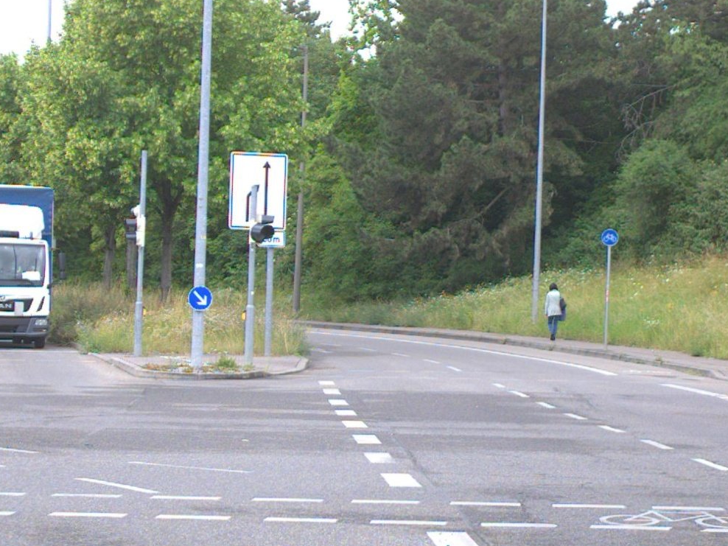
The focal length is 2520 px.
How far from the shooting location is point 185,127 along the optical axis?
6116cm

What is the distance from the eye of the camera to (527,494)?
738 inches

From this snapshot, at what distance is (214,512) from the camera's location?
55.0 ft

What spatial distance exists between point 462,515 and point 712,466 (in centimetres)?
648

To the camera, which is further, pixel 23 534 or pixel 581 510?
pixel 581 510

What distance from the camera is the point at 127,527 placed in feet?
51.0

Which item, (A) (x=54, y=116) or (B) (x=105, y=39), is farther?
(A) (x=54, y=116)

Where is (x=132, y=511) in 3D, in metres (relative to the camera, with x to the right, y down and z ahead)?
(-1.54, 1.57, 16.67)

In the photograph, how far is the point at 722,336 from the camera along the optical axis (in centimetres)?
6142

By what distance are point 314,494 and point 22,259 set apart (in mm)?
41165

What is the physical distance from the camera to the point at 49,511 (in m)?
16.7

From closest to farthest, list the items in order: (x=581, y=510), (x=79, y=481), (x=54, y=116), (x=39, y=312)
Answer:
1. (x=581, y=510)
2. (x=79, y=481)
3. (x=39, y=312)
4. (x=54, y=116)

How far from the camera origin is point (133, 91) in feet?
202

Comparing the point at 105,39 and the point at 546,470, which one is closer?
the point at 546,470

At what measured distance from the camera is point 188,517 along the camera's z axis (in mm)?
16315

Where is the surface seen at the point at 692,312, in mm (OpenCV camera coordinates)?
(8841, 1069, 68160)

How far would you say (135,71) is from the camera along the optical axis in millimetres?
61885

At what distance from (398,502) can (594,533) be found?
94.9 inches

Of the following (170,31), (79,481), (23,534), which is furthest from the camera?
(170,31)

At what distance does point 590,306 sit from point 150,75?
1875 centimetres

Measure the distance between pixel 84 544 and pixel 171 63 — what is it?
48831mm

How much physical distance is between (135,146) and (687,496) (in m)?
42.8

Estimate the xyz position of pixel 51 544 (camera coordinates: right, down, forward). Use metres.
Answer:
(-1.81, 1.55, 14.53)
